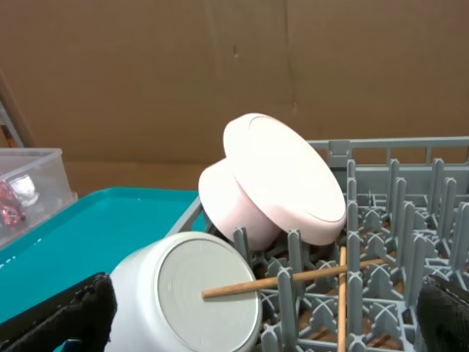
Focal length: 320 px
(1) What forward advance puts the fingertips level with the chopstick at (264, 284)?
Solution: The chopstick at (264, 284) is 12.2 cm ahead.
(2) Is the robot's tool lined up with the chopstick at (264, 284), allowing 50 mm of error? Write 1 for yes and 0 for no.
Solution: 0
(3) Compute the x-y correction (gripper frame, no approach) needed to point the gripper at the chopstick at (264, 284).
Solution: Go 0.1 cm to the left and 11.3 cm down.
